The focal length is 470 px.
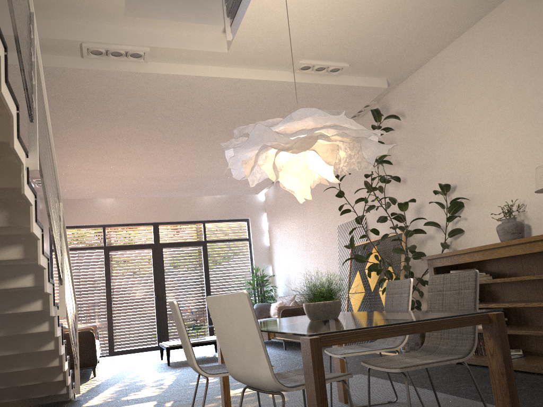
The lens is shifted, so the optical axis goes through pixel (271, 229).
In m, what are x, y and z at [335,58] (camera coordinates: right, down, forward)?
(0.74, -1.98, 5.45)

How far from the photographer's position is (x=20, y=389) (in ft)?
15.7

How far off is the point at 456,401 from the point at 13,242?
10.8 feet

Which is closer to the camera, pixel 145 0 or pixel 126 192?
pixel 145 0

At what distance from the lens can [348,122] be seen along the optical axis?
2.79m

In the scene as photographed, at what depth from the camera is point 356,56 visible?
5.46m

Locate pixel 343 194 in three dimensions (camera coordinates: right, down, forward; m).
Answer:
(0.97, -0.47, 6.29)

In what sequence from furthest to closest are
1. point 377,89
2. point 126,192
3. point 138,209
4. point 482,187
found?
point 138,209 → point 126,192 → point 377,89 → point 482,187

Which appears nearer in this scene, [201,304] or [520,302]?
[520,302]

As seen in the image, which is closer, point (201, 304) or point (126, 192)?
point (126, 192)

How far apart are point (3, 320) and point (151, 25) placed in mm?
3135

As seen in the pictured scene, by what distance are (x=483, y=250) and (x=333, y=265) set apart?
4.08 m

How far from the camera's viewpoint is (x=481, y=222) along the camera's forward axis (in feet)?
16.6

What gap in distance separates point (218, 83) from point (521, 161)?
3.36m

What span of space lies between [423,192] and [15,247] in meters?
4.65

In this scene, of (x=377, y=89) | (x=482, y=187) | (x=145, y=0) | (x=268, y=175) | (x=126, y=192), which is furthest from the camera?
(x=126, y=192)

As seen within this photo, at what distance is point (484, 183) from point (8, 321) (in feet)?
15.5

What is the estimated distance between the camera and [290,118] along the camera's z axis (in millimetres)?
2585

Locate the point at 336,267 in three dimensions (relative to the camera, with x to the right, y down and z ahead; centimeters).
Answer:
(115, 68, 833)

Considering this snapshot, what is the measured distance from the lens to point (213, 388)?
499 cm

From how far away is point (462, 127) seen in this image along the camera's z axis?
5.27 metres

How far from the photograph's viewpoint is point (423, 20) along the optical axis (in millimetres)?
4857

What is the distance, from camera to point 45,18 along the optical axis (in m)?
4.51
